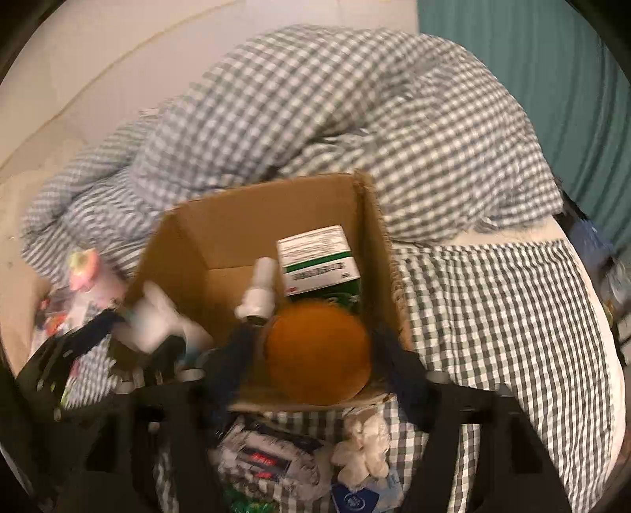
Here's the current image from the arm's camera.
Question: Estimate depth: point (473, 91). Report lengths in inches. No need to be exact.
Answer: ~10in

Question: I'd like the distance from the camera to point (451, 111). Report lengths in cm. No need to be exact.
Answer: ~26cm

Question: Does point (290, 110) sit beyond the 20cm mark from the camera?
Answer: Yes

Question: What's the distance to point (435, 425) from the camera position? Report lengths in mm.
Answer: ~50mm

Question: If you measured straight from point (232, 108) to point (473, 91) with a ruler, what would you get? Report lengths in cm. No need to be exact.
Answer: ~36cm

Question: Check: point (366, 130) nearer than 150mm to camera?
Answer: No

